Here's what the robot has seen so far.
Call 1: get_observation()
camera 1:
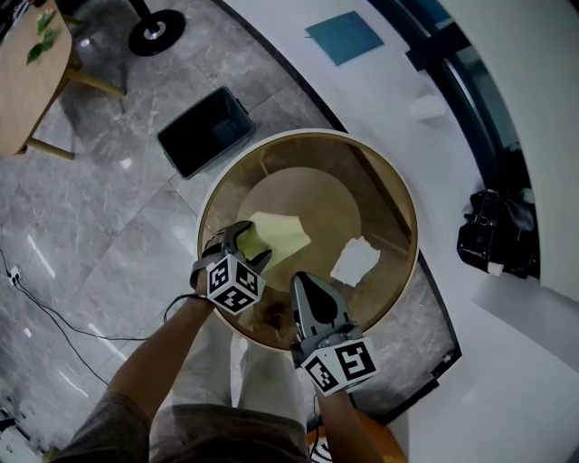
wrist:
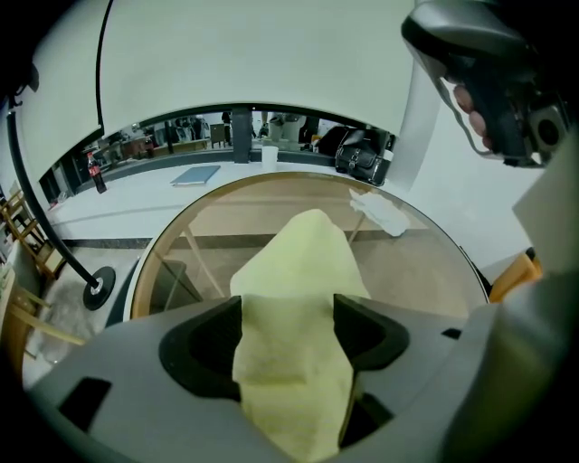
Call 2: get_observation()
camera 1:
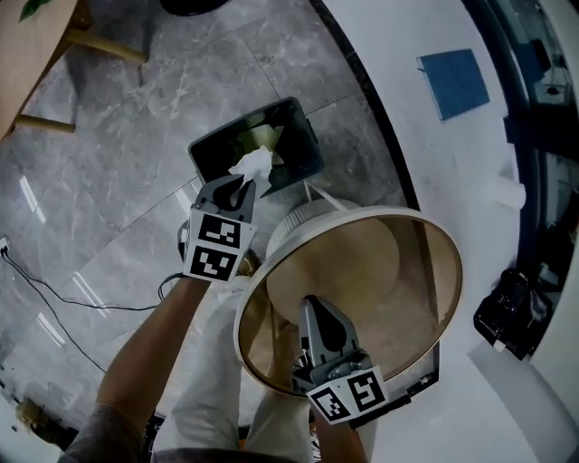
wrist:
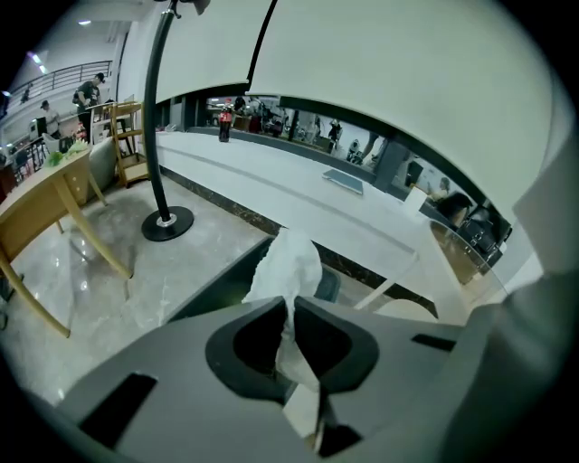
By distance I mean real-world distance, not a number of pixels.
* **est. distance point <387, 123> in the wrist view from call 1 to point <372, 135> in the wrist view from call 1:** 141 mm
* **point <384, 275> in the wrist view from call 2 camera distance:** 556 mm
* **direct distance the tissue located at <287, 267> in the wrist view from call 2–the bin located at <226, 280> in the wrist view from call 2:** 162 mm
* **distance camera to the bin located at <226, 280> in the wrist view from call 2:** 222 mm
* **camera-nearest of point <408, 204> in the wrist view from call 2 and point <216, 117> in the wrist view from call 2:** point <408, 204> in the wrist view from call 2
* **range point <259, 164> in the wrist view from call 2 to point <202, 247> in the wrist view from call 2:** 462 mm
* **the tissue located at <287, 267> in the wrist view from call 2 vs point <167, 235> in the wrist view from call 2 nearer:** the tissue located at <287, 267> in the wrist view from call 2
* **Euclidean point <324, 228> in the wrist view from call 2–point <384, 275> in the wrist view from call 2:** 369 mm
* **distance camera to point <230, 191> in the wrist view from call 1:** 297 mm
